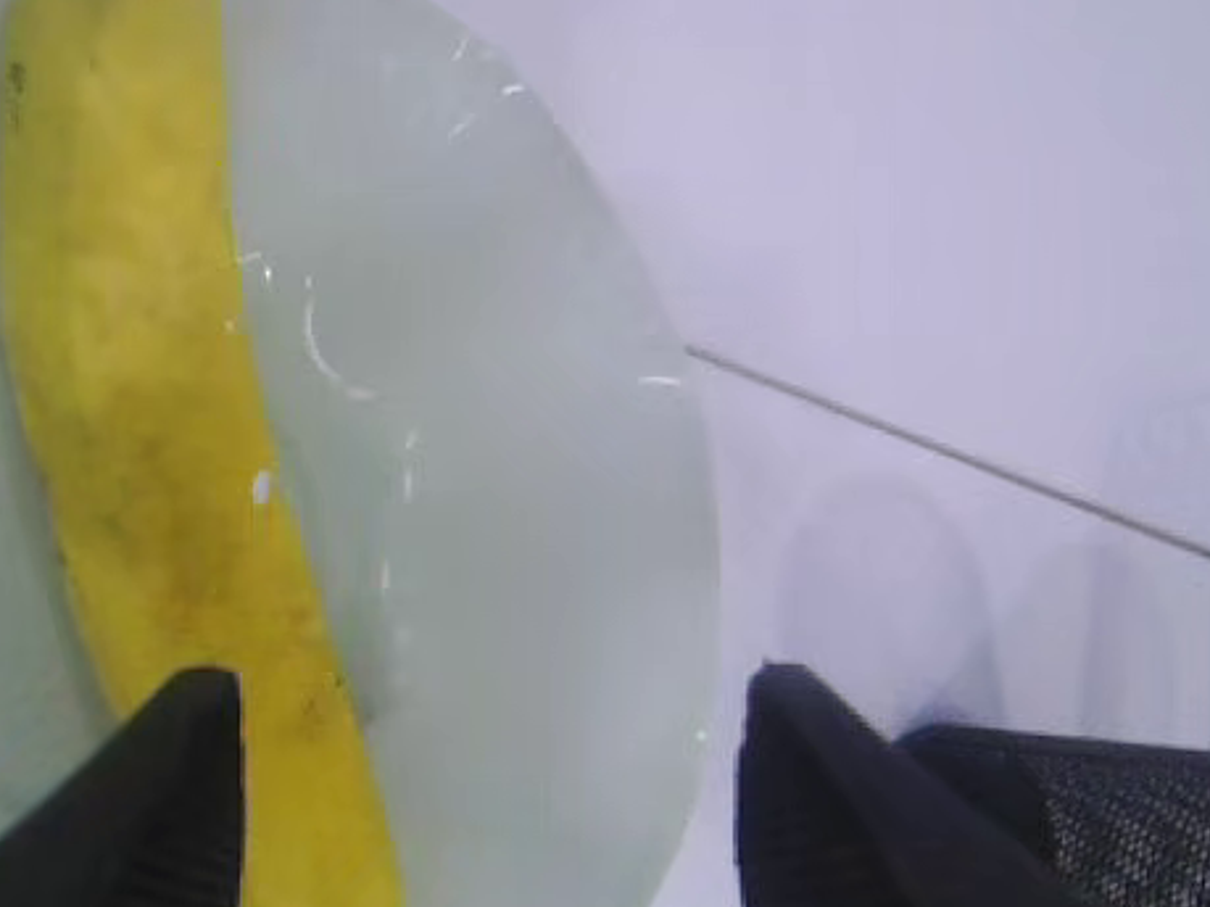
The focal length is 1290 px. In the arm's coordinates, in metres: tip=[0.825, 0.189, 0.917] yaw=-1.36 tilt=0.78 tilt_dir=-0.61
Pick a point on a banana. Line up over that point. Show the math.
Banana: pixel (138, 388)
Where the gripper would land: (44, 677)
Offset right in the picture ≈ 0.001 m
Offset up in the picture ≈ 0.046 m
Picture right, in the arm's axes = (cos(yaw), sin(yaw)) = (cos(-1.36), sin(-1.36)) = (0.209, -0.978)
Picture up, in the arm's axes = (-sin(yaw), cos(yaw)) = (0.978, 0.209)
Move = offset right × picture right + offset up × picture up = 0.001 × (0.209, -0.978) + 0.046 × (0.978, 0.209) = (0.045, 0.009) m
New position = tip + move = (0.825, 0.189) + (0.045, 0.009) = (0.870, 0.198) m
Distance to move = √(0.045² + 0.009²) = 0.046 m
Lined up before moving (within 0.02 m)? 0.046 ≥ 0.02, so no
